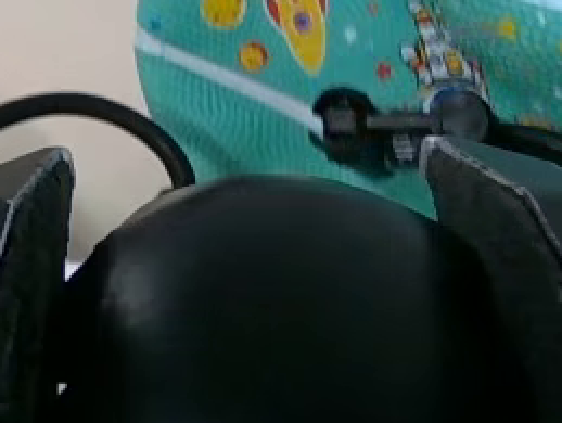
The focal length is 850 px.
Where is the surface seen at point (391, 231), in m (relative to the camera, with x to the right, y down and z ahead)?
(0.011, 0.002, 0.086)

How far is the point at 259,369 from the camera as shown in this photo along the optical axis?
73mm

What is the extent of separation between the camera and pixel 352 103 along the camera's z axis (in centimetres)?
20.8

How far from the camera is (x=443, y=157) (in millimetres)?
96

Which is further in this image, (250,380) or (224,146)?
(224,146)

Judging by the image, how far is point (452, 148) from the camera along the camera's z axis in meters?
0.10

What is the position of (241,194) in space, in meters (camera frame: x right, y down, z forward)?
(-0.004, -0.002, 0.087)

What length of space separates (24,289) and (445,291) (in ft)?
0.13

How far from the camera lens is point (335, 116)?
209mm

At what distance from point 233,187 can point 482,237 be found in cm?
2.5

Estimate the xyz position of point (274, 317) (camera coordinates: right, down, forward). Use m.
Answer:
(-0.001, 0.009, 0.076)

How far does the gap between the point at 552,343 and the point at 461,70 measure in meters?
0.14

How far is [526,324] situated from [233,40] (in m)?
0.18

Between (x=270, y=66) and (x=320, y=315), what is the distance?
167mm

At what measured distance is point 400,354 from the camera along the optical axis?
0.08 m

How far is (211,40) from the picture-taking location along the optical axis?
0.24m

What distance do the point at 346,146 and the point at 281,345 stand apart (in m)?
0.14

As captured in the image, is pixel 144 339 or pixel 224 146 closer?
pixel 144 339

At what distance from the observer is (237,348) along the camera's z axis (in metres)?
0.07

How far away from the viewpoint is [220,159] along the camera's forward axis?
25.7 centimetres
